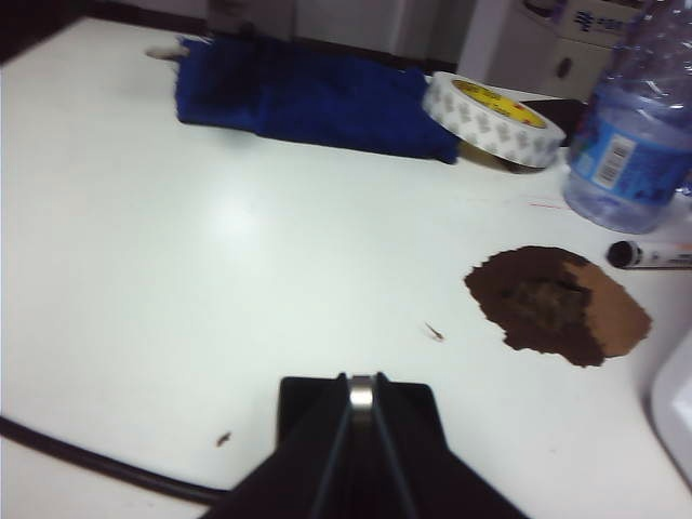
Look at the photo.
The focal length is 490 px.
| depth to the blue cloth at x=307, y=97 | 37 cm |
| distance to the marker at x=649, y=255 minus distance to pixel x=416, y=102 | -12 cm |
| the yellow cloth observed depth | No yellow cloth in this image |
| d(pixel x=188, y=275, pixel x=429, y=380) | 11 cm |
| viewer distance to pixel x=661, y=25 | 29 cm |
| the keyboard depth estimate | Keyboard not found |
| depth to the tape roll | 35 cm |
